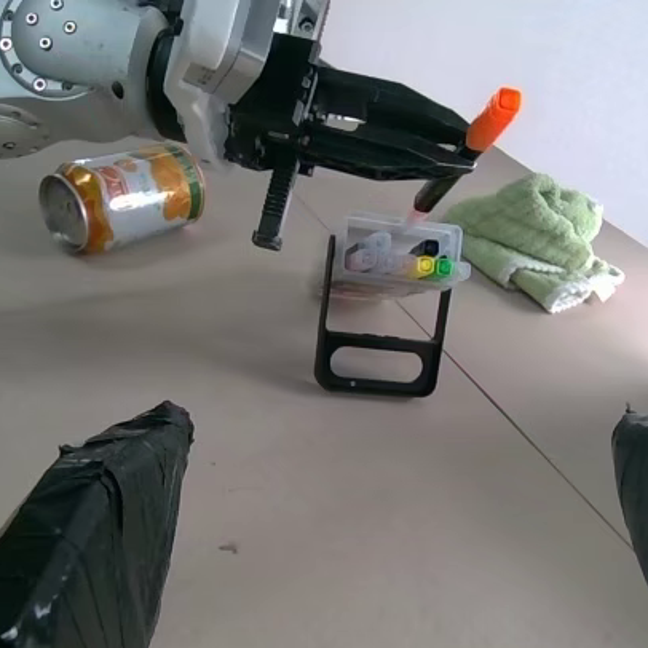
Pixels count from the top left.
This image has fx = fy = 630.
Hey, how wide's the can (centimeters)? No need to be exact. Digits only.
6
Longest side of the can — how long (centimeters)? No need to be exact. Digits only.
11
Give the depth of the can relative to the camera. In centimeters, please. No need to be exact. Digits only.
40
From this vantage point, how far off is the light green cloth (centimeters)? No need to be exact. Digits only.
52
